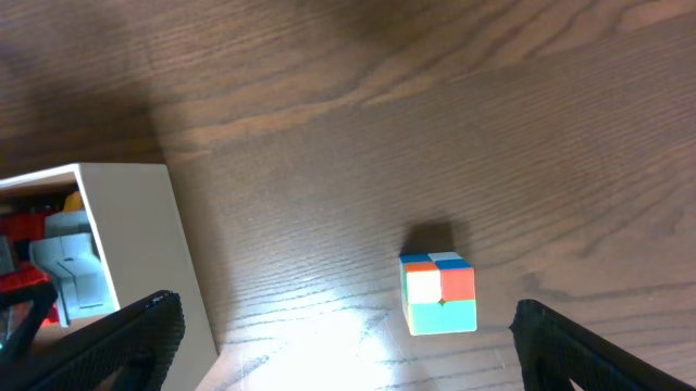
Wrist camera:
How wide does the hand have to open to take the small multicoloured cube? Answer in cm. Digits only.
Answer:
5.3
Depth to the small multicoloured cube, please. Answer in cm. Digits only.
Answer:
26.2
